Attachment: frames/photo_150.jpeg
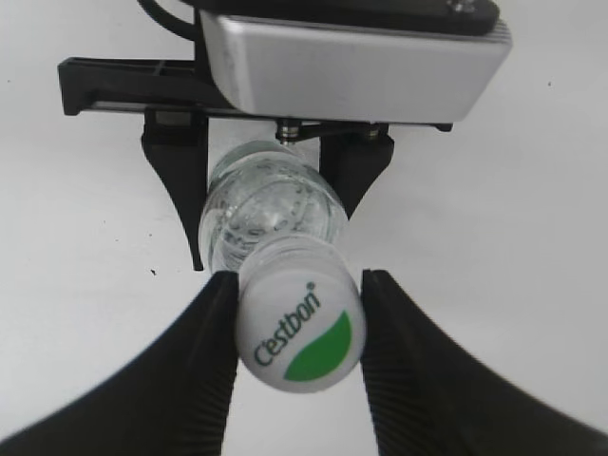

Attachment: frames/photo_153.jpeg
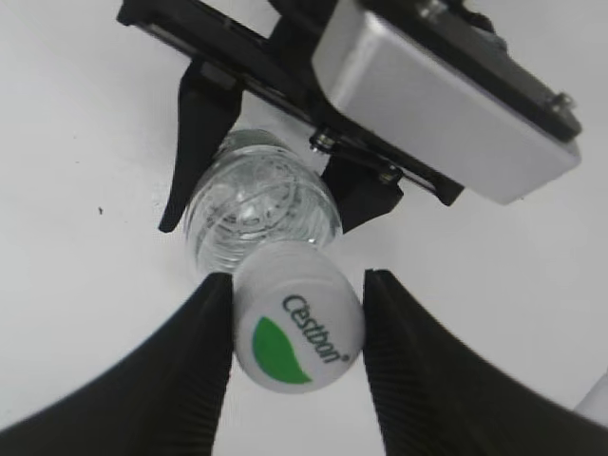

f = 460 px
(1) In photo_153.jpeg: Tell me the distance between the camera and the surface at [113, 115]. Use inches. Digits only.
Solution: 9.9
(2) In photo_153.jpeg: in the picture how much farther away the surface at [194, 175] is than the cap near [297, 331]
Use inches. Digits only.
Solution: 2.7
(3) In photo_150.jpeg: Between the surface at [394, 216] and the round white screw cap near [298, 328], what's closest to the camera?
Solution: round white screw cap near [298, 328]
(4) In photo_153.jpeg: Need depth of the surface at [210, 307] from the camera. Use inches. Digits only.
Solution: 3.8
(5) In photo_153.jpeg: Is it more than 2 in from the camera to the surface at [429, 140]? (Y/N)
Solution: Y
